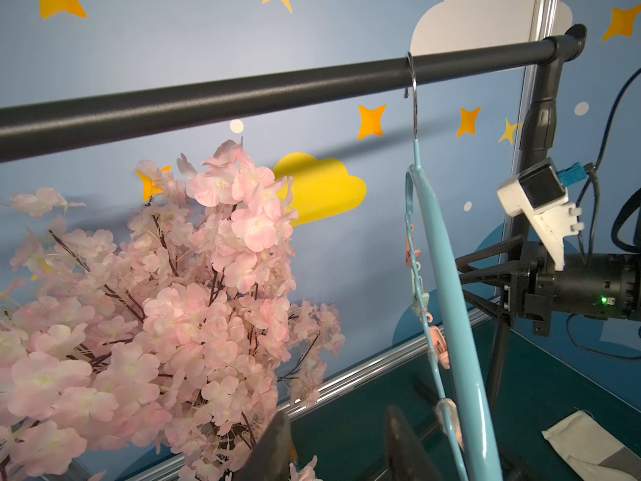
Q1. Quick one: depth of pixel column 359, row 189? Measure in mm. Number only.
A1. 567

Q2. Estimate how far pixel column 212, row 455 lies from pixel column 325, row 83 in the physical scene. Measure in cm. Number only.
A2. 40.5

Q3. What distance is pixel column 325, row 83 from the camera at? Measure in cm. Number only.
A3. 19.3

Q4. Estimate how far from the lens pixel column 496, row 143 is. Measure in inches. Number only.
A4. 26.6

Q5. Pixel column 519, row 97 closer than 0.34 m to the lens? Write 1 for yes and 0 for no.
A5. 0

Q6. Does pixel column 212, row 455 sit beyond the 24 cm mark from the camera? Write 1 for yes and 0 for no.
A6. 1

